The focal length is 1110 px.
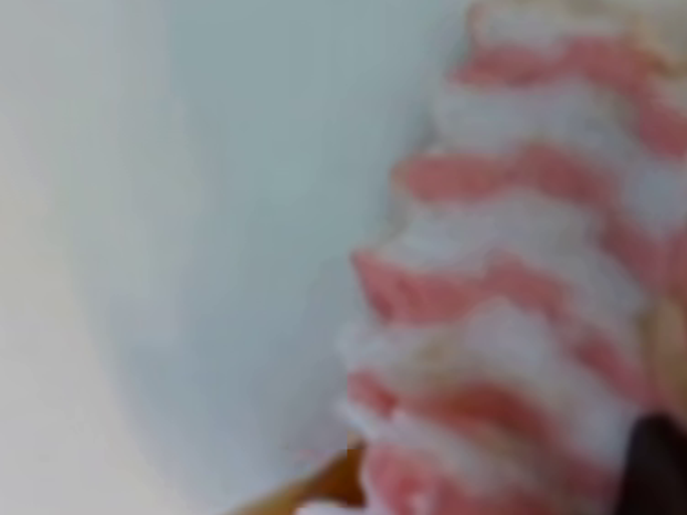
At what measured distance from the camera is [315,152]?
13.1 centimetres

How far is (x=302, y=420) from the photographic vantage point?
0.133 meters

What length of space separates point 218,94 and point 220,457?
4.4 centimetres

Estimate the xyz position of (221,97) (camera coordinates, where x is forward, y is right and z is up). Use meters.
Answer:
(0.131, -0.014, 0.019)

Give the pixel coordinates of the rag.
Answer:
(563, 353)

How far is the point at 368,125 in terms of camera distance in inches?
5.12

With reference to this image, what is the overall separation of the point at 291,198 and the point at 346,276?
1.1cm

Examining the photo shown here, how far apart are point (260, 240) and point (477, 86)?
0.033 meters

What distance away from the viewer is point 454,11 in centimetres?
12.8

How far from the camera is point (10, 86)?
0.134 meters

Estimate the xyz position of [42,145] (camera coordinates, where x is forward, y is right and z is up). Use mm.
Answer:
(134, -37, 14)

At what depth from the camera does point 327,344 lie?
0.132 meters

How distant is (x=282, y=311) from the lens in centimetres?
13.2

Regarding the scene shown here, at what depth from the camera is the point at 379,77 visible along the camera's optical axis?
0.425 ft
